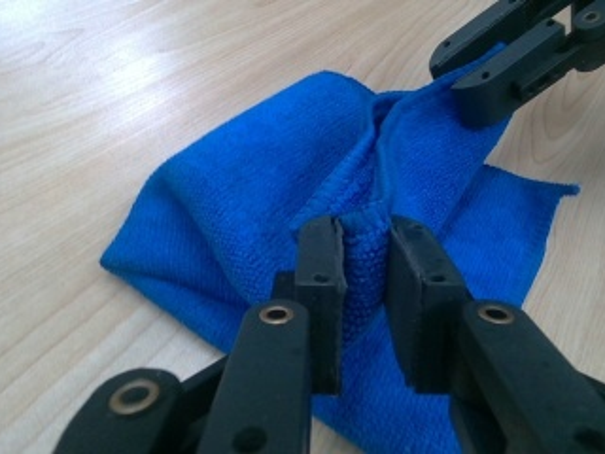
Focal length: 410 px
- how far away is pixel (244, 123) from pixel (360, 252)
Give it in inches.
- Best guess: 4.2 inches.
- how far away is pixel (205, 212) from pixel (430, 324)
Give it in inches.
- Best guess: 3.9 inches.
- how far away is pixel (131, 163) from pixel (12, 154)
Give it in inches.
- Best guess: 2.1 inches.
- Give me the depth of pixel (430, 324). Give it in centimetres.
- Maybe 7.3 centimetres.
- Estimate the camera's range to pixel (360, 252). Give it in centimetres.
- Around 9.5 centimetres.
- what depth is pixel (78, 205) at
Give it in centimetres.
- Around 18.2 centimetres.
